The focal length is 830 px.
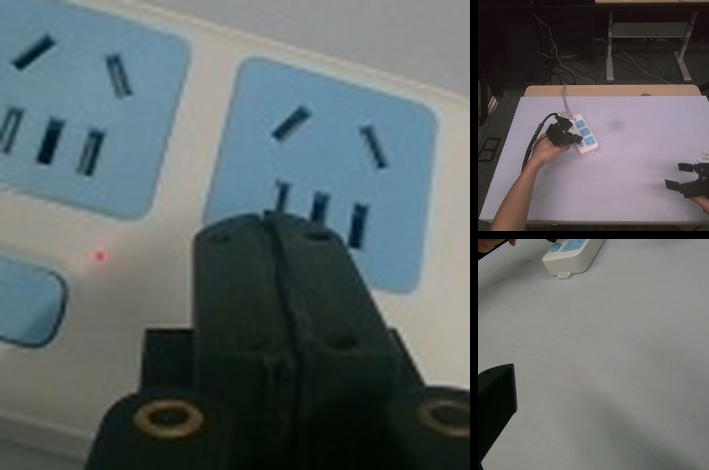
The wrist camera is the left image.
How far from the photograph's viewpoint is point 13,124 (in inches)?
4.91

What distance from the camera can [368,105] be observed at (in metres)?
0.138

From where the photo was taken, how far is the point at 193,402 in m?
0.074

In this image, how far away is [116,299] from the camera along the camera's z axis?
0.117 m

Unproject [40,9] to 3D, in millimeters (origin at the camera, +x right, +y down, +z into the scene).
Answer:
(-31, -36, 131)

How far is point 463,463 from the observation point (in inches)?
2.63

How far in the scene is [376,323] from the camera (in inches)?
3.27

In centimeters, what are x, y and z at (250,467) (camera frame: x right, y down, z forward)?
(0.1, 2.2, 7.9)

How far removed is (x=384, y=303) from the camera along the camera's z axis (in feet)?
0.411

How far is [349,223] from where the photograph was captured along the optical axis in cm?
12.9

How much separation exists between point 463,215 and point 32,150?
0.223 ft

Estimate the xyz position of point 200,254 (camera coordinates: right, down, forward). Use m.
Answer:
(-0.004, 0.002, 0.094)

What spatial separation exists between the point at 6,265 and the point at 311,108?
5.5 centimetres

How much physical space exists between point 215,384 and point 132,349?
3.9 centimetres

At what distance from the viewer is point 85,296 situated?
11.6 cm
